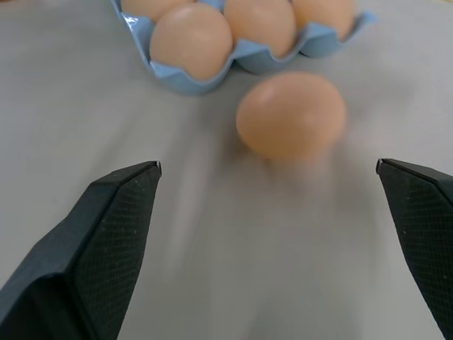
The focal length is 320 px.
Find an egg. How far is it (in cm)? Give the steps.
Pixel: (290, 117)
Endpoints: (236, 115), (345, 115)
Size in the image = 345 - 236 = 109 px
Actual size ≈ 4.7 cm
Distance = focal length · actual size / size in the image = 320 · 4.7 / 109 = 13.8 cm
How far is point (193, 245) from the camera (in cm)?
12.0
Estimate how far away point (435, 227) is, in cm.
7.2
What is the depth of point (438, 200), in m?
0.07
